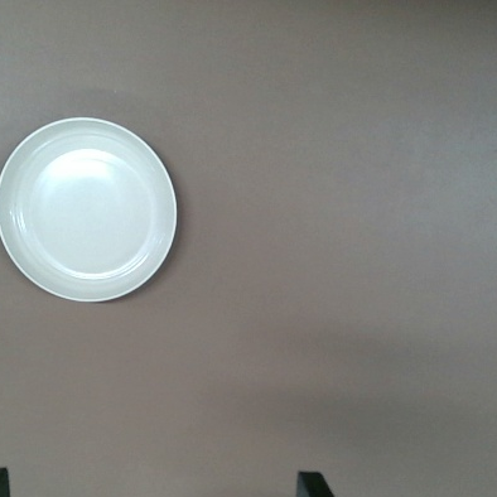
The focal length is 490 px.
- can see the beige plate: true
